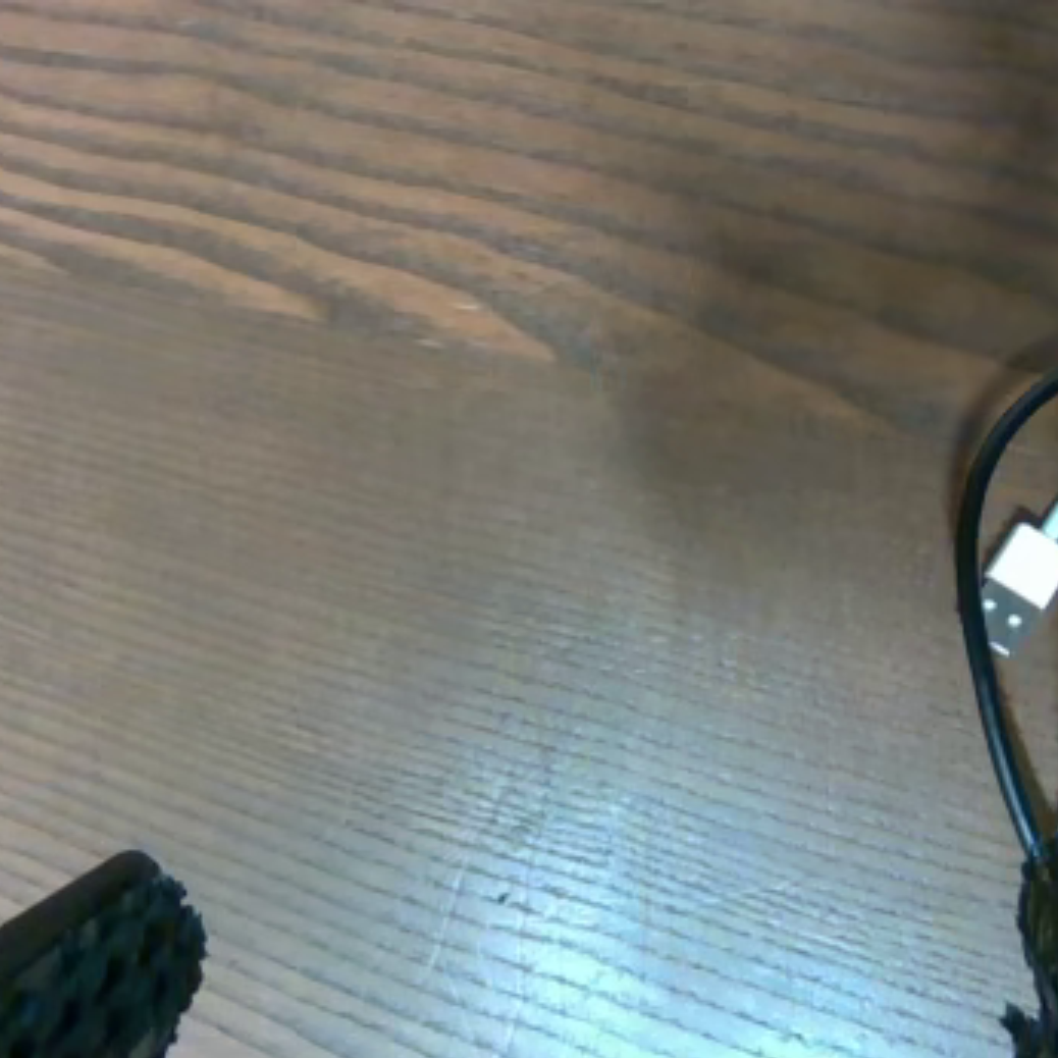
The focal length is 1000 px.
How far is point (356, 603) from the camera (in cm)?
24.1
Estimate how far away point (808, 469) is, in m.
0.222
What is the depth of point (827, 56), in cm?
22.3
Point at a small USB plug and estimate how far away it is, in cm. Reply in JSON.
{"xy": [1028, 570], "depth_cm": 21.1}
